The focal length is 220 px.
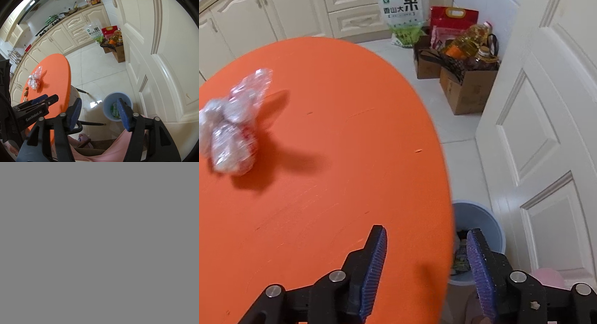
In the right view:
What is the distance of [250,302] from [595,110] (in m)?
0.548

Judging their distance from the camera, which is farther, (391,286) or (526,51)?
(526,51)

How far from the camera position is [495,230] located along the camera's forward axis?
2.004ft

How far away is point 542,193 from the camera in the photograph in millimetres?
501

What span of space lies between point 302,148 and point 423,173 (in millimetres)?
125

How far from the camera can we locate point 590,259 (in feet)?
0.982

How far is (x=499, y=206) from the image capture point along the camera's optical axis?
79.7 centimetres

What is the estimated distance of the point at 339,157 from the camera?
0.213 meters

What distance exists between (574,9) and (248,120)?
553mm

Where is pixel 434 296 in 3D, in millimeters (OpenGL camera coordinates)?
(25, -100, -147)

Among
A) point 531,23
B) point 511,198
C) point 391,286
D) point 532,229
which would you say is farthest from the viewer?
point 511,198

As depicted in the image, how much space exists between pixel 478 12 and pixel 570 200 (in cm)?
100.0

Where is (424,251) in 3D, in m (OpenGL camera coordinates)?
(0.020, -0.069, -0.165)

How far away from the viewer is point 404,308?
0.145 metres

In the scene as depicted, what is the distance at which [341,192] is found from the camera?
0.196m

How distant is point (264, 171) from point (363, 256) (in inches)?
7.07

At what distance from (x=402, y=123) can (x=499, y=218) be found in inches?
28.75

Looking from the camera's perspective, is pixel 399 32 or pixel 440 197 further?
pixel 399 32

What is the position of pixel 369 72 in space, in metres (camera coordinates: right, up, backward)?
(-0.038, 0.111, -0.270)

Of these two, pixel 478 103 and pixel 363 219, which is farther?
pixel 478 103

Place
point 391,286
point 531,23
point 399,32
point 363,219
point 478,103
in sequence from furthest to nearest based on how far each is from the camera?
point 399,32
point 478,103
point 531,23
point 363,219
point 391,286

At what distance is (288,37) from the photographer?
130.8 centimetres

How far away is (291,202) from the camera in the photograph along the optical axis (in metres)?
0.195
